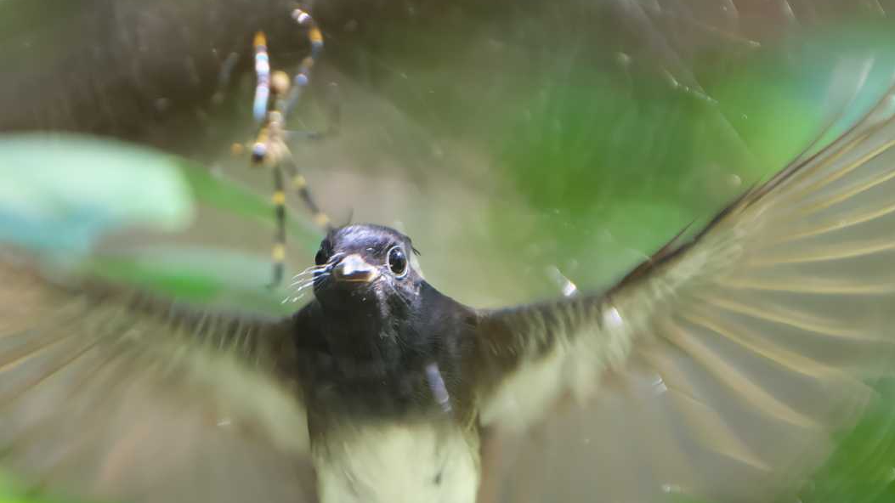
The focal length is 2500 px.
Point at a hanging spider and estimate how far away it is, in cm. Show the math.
Location: (274, 130)
Endpoints: (281, 283), (295, 12)
Size in the image = sqrt((295 - 281)^2 + (283 - 12)^2) = 271 px
Real size: about 3.6 cm
Distance = focal length * real size / size in the image = 2500 * 3.6 / 271 = 33.2 cm
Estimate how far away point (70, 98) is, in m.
0.37
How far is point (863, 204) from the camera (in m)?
0.31
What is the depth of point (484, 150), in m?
0.38
